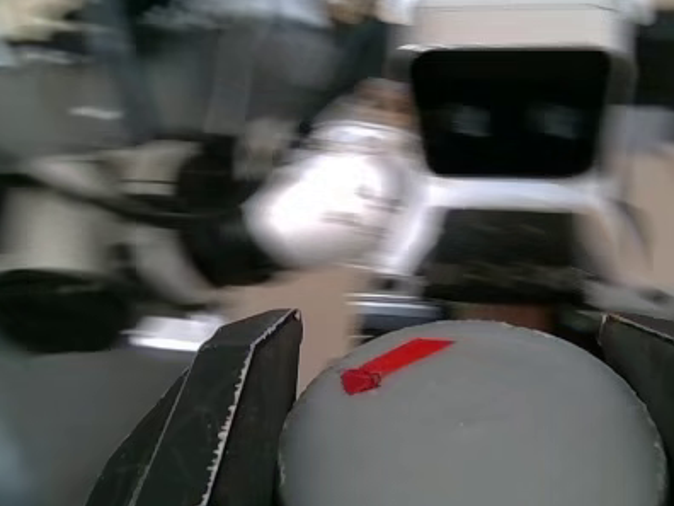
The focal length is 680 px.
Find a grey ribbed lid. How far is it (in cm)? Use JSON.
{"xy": [482, 489], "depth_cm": 7.5}
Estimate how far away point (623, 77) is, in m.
0.125
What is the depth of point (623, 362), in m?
0.097
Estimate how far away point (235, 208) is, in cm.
27.1
